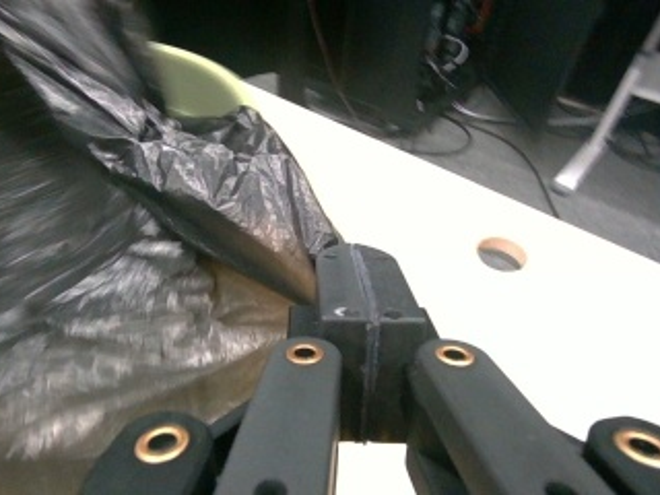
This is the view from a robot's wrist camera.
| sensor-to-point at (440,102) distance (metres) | 1.87 |
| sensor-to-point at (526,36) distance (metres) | 1.70 |
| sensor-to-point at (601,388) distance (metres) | 0.33 |
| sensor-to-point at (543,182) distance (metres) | 1.68 |
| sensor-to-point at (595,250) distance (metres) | 0.43 |
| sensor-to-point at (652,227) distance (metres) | 1.52 |
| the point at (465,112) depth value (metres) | 1.97 |
